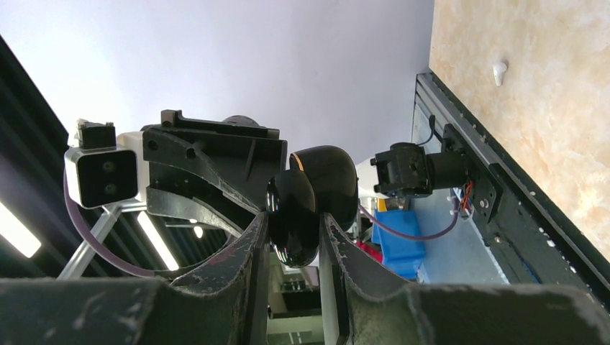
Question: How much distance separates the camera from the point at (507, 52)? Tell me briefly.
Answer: That's 38.2 cm.

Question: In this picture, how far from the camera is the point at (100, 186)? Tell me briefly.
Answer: It's about 22.7 cm away.

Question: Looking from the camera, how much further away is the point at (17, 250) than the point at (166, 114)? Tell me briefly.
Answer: by 159.1 cm

